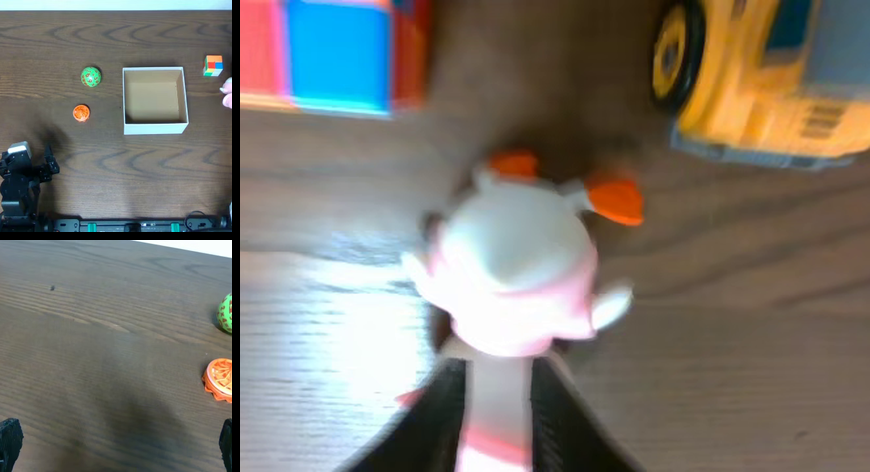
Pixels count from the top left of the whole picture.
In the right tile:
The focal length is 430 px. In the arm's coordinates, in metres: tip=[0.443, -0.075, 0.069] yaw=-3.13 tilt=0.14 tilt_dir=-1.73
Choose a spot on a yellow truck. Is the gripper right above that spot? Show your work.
Yellow truck: pixel (776, 66)
Spot straight below the gripper: (493, 319)
Error right in the picture ≈ 0.063 m
Error up in the picture ≈ 0.070 m
Picture right, in the arm's axes = (cos(yaw), sin(yaw)) = (cos(-3.13), sin(-3.13)) = (-1.000, -0.012)
Picture up, in the arm's axes = (-sin(yaw), cos(yaw)) = (0.012, -1.000)
Move = error right × picture right + error up × picture up = 0.063 × (-1.000, -0.012) + 0.070 × (0.012, -1.000) = (-0.062, -0.071) m
Goal = tip + move = (0.443, -0.075) + (-0.062, -0.071) = (0.381, -0.146) m
Length of the move = √((-0.062)² + (-0.071)²) = 0.094 m
Lined up (within 0.02 m)? 0.094 ≥ 0.02, so no
